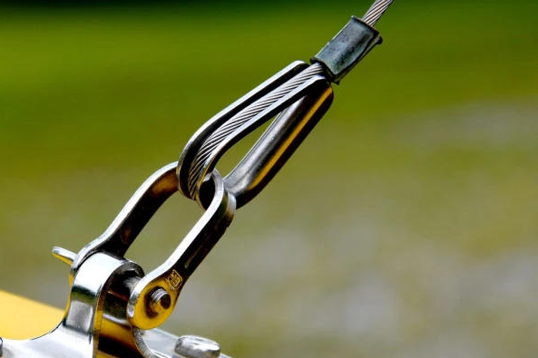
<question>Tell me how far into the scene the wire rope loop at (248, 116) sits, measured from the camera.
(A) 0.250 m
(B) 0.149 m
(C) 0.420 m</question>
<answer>A</answer>
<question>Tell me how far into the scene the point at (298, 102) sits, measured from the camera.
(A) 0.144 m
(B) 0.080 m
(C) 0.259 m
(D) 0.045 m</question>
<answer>C</answer>
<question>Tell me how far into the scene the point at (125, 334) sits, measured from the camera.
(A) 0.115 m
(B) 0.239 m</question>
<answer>B</answer>
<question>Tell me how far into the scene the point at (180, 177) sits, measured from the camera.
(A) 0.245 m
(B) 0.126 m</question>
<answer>A</answer>
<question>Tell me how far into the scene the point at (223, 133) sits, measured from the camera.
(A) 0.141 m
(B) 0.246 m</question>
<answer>B</answer>
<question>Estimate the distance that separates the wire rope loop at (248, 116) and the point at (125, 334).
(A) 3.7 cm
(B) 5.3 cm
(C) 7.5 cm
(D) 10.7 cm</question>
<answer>B</answer>
